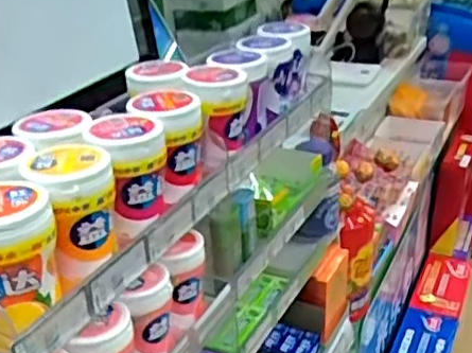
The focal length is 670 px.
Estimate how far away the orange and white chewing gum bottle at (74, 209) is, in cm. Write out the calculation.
Endpoints: (48, 147), (91, 274)
Real size ≈ 8.6 cm
Size in the image = √((91 − 48)² + (274 − 147)²) = 134 px
Distance = focal length × real size / size in the image = 670 × 8.6 / 134 = 43.0 cm
